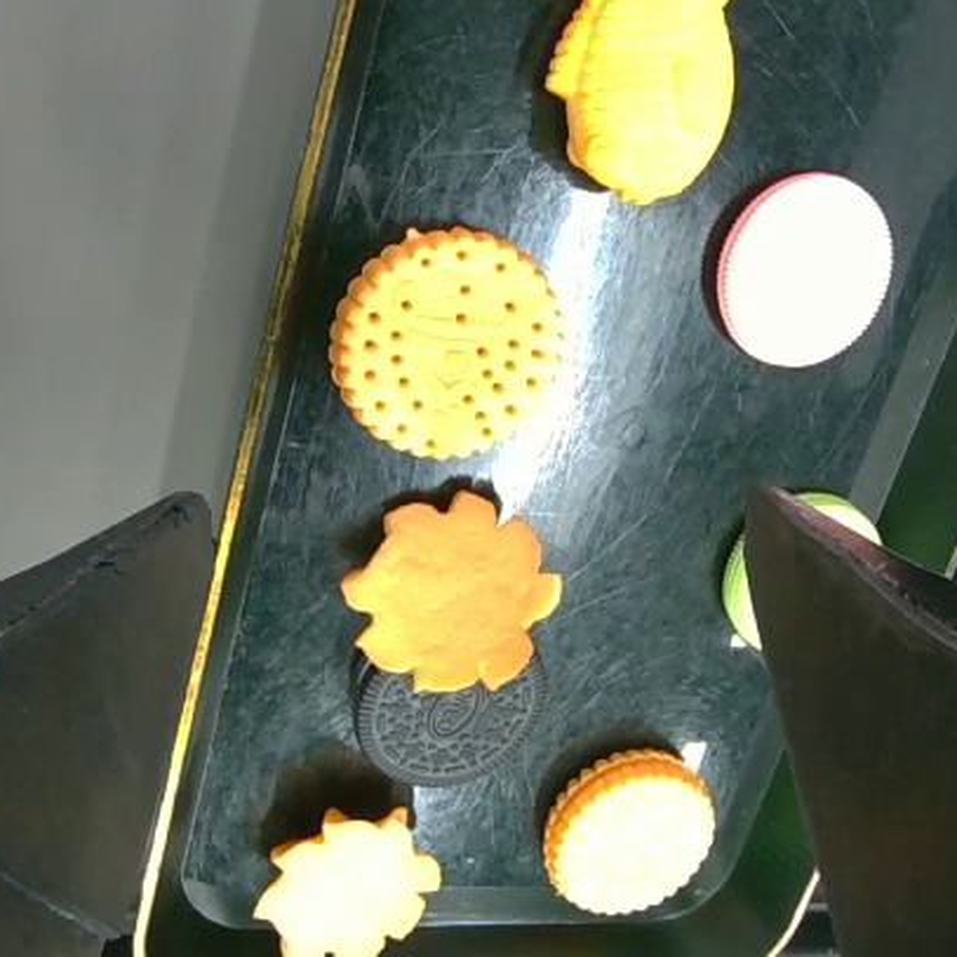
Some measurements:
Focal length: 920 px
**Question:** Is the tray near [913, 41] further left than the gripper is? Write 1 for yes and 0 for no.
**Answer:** 0

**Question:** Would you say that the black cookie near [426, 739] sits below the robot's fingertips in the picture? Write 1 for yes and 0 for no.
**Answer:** 1

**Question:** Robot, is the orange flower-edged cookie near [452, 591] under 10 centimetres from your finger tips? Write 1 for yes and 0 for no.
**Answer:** 1

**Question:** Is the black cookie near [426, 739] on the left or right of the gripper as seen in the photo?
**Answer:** left

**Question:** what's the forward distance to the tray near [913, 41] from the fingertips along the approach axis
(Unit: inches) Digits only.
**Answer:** 4.5

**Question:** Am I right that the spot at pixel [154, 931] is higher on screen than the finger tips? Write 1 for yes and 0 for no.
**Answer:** 0

